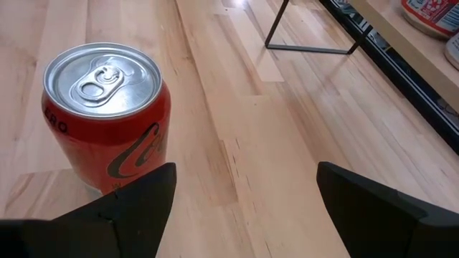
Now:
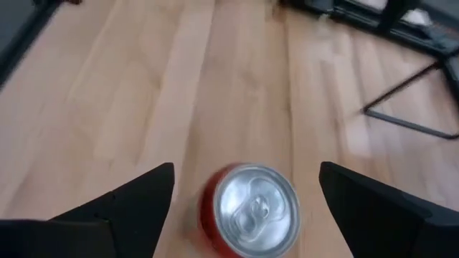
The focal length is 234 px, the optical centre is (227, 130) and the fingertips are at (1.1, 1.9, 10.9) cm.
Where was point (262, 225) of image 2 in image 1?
[115, 89]
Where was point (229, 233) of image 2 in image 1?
[71, 102]
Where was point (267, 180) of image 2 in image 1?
[116, 56]
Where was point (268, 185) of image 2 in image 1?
[118, 59]
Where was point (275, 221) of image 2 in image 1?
[133, 84]
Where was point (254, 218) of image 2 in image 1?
[101, 85]
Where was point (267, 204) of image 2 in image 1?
[118, 71]
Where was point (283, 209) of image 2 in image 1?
[142, 73]
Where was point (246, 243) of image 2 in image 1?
[96, 107]
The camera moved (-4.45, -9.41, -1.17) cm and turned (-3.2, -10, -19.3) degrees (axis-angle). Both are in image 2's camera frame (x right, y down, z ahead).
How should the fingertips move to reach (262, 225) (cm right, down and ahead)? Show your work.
Same point in image 1: (115, 89)
Lens distortion: small
Corrected for the turn = (115, 89) rotated by (3.2, 10, 19.3) degrees = (180, 52)
Parallax in y = 52 - 225 = -173 px
Pixels from centre = 52 - 130 = -78 px
Depth = (focal length * move down - pixels from centre * move ahead) / parallax = (234 * (-9.41) - (-78) * (-1.17)) / (-173) = (-2201.94 - 91.26) / (-173) = -2293.2 / (-173) = 13.3 cm
Right of the camera = (x - centre x) * depth / focal length = (262 - 227) * 13.3 / 234 = 2.0 cm
Down from the camera = (y - centre y) * depth / focal length = (225 - 130) * 13.3 / 234 = 5.4 cm
From the fingertips = (right, down, depth) - fingertips = (2.0, 5.4, 13.3) - (1.1, 1.9, 10.9) = (0.9, 3.5, 2.4) cm
Would closing now pinch that exact spot? no
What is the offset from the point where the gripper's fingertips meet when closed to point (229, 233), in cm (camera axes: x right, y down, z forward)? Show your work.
Same point in image 1: (71, 102)
Lens distortion: small
Corrected for the turn = (71, 102) rotated by (3.2, 10, 19.3) degrees = (140, 52)
Parallax in y = 52 - 233 = -181 px
Pixels from centre = 52 - 130 = -78 px
Depth = (focal length * move down - pixels from centre * move ahead) / parallax = (234 * (-9.41) - (-78) * (-1.17)) / (-181) = (-2201.94 - 91.26) / (-181) = -2293.2 / (-181) = 12.7 cm
Right of the camera = (x - centre x) * depth / focal length = (229 - 227) * 12.7 / 234 = 0.1 cm
Down from the camera = (y - centre y) * depth / focal length = (233 - 130) * 12.7 / 234 = 5.6 cm
From the fingertips = (right, down, depth) - fingertips = (0.1, 5.6, 12.7) - (1.1, 1.9, 10.9) = (-1.0, 3.7, 1.8) cm
Would closing now pinch that exact spot? no
